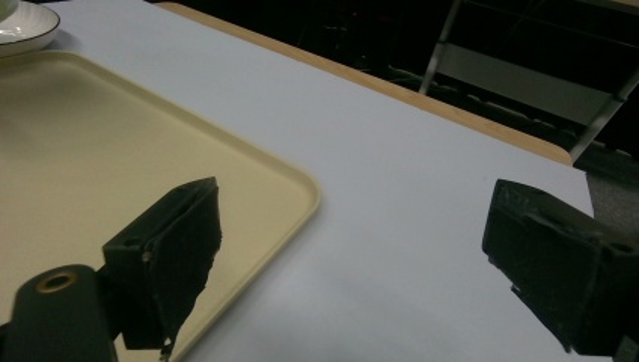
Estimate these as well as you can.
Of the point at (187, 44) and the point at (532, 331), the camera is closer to the point at (532, 331).
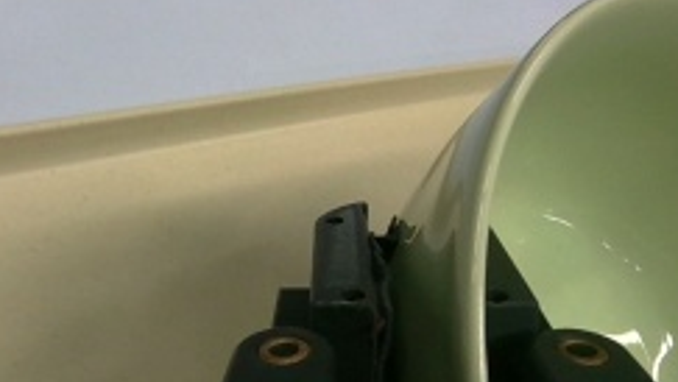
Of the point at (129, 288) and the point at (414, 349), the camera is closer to the point at (414, 349).
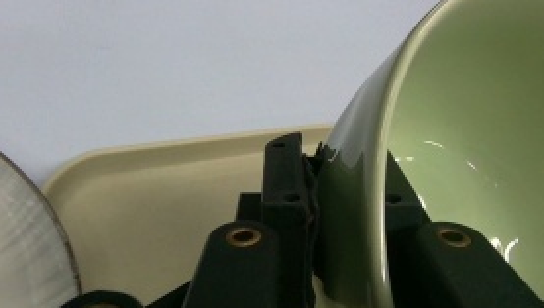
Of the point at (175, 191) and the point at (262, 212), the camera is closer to the point at (262, 212).
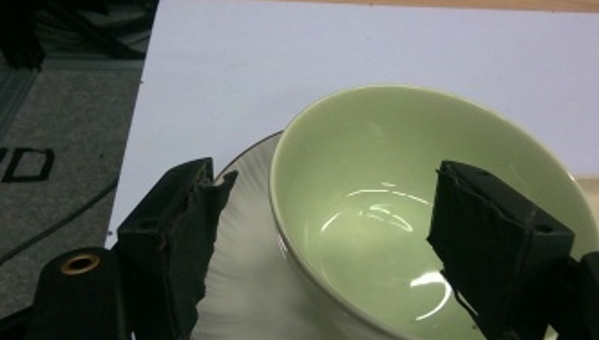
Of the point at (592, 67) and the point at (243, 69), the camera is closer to the point at (243, 69).
